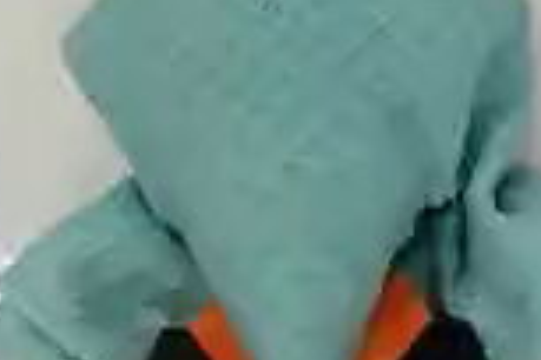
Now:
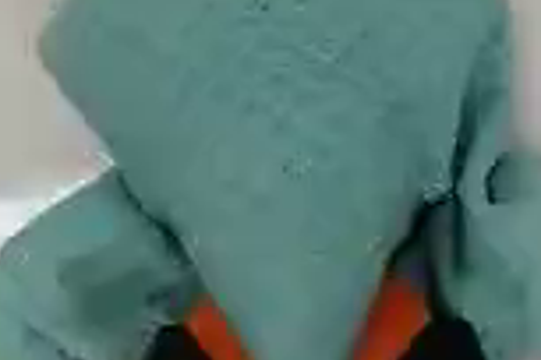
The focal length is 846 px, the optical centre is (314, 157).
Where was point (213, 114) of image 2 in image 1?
moved
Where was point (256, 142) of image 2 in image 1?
moved
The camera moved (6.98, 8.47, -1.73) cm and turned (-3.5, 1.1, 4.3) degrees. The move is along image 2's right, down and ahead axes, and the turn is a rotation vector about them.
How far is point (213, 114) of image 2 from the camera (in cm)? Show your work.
In image 1: it moved, so can't triangulate
Depth by eye ≈ 14.8 cm
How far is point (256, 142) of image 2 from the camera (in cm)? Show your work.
In image 1: it moved, so can't triangulate
Depth by eye ≈ 14.8 cm
